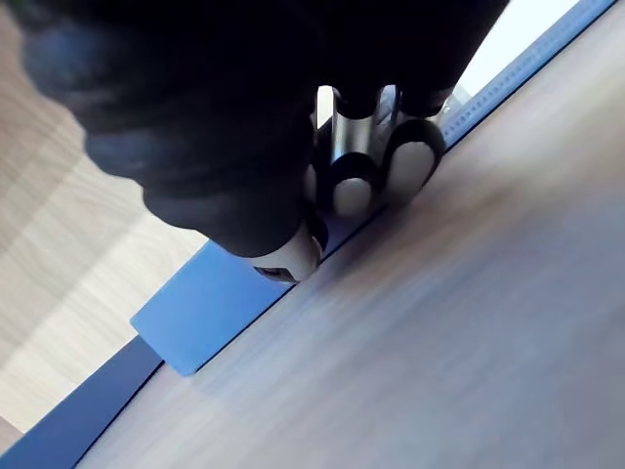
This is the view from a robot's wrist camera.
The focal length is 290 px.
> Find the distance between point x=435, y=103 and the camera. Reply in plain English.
Roughly 9.1 centimetres.
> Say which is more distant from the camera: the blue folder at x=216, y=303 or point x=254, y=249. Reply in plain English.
The blue folder at x=216, y=303, it's more distant.
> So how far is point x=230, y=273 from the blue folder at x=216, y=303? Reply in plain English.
It comes to 1.9 centimetres.
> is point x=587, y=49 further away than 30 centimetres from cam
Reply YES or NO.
NO
